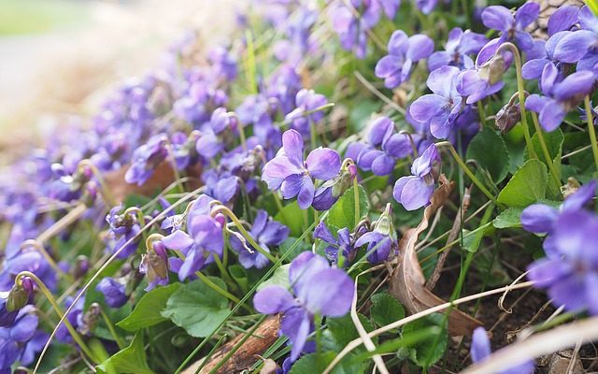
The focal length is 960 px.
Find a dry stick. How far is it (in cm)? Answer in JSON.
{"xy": [449, 240], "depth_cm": 24.6}
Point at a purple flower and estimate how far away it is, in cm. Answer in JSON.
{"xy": [306, 297], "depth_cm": 20.4}
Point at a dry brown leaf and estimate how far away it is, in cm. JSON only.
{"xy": [415, 277], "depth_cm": 22.6}
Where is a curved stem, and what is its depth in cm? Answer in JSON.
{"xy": [520, 94], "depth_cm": 22.8}
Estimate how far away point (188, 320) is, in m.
0.250
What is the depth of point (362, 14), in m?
0.322
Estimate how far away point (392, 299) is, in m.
0.230
